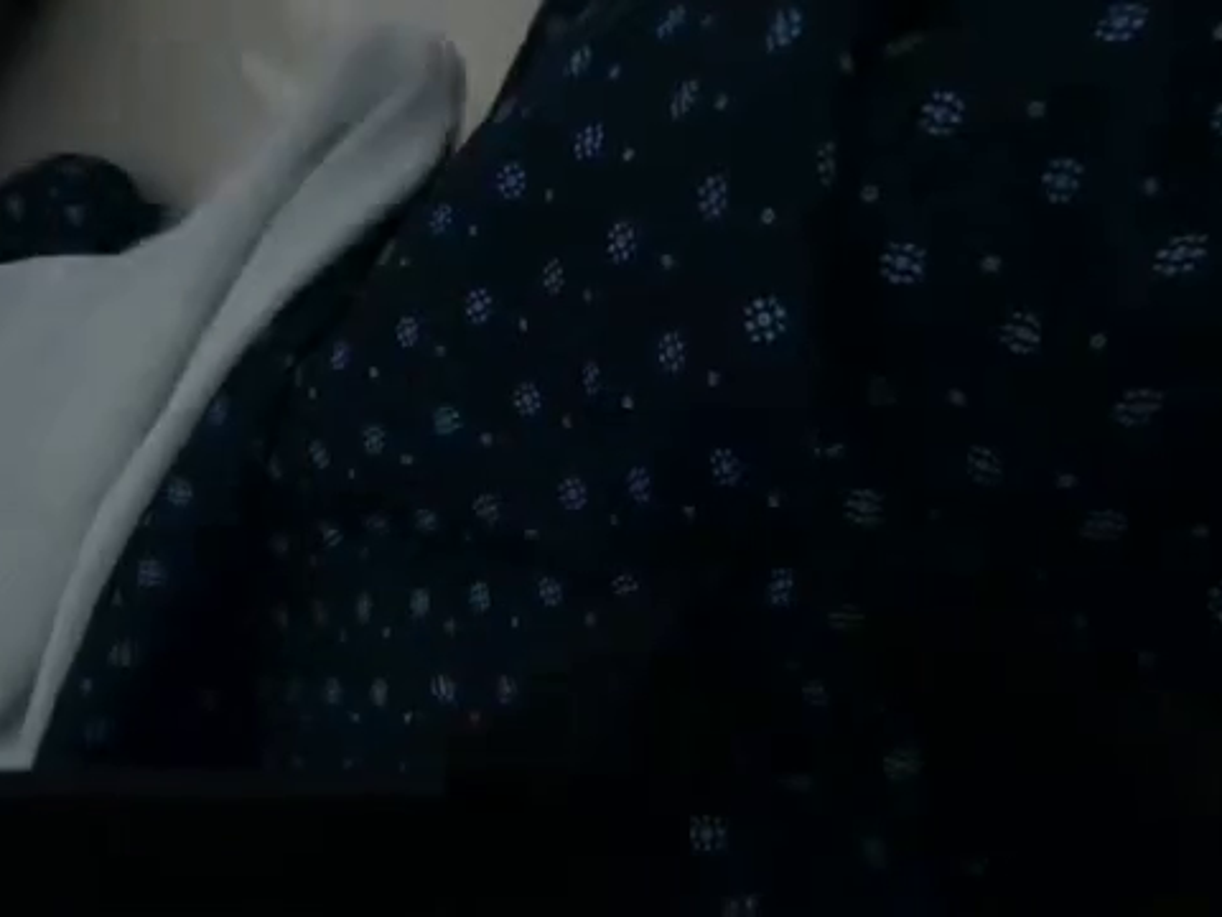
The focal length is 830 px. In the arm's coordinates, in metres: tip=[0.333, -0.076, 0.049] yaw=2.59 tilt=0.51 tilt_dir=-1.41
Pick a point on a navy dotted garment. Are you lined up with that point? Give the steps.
Navy dotted garment: at (986, 462)
Where the gripper would land: (837, 588)
Gap right in the picture ≈ 0.021 m
Gap up in the picture ≈ 0.018 m
Picture right, in the arm's axes = (cos(yaw), sin(yaw)) = (cos(2.59), sin(2.59)) = (-0.852, 0.524)
Picture up, in the arm's axes = (-sin(yaw), cos(yaw)) = (-0.524, -0.852)
Move = gap right × picture right + gap up × picture up = 0.021 × (-0.852, 0.524) + 0.018 × (-0.524, -0.852) = (-0.027, -0.004) m
Goal = tip + move = (0.333, -0.076) + (-0.027, -0.004) = (0.306, -0.080) m
Distance to move = √((-0.027)² + (-0.004)²) = 0.027 m
Lined up (within 0.02 m)? 0.027 ≥ 0.02, so no
